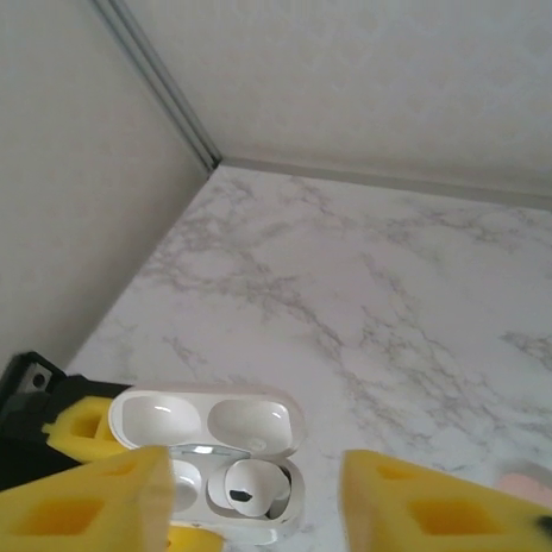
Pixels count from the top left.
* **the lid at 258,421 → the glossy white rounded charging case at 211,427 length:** 0.6 in
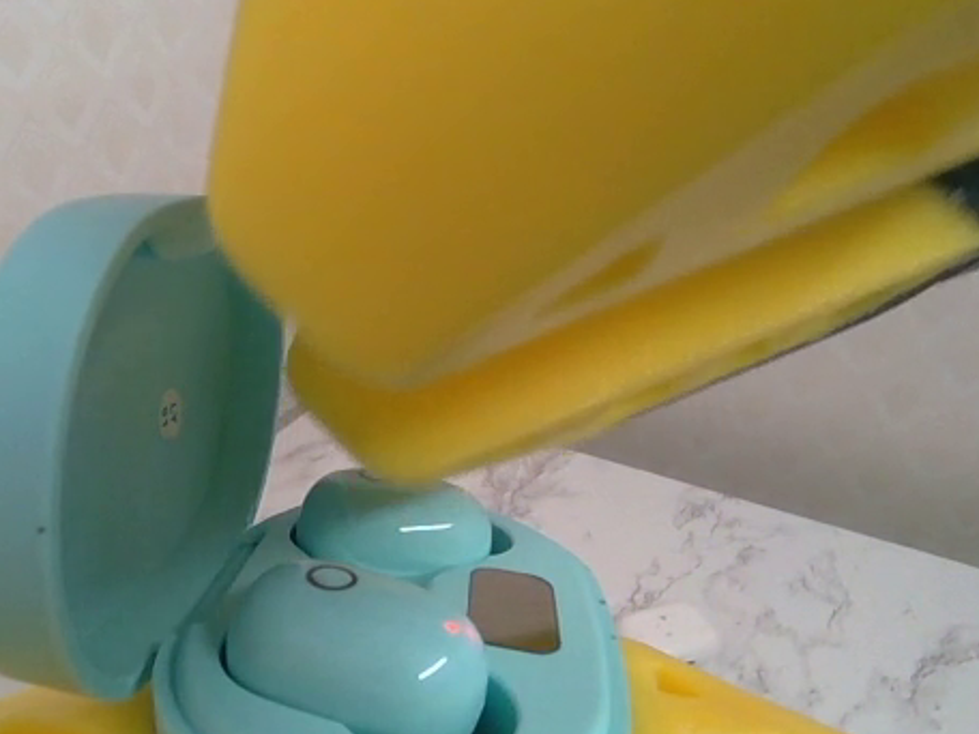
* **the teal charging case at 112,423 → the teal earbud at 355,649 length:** 1.2 in
